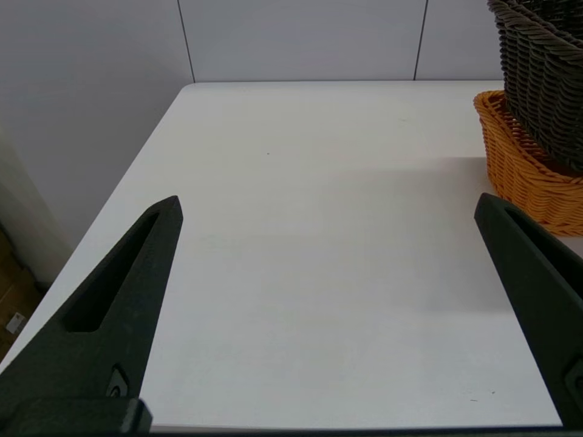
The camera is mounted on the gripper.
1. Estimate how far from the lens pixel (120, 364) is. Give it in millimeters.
77 mm from the camera.
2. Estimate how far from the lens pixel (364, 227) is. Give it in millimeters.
412 mm from the camera.
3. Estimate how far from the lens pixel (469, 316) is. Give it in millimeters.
324 mm from the camera.
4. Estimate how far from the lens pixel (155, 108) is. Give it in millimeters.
737 mm from the camera.
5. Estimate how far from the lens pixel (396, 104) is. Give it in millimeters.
630 mm from the camera.
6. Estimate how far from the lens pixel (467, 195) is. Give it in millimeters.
447 mm from the camera.
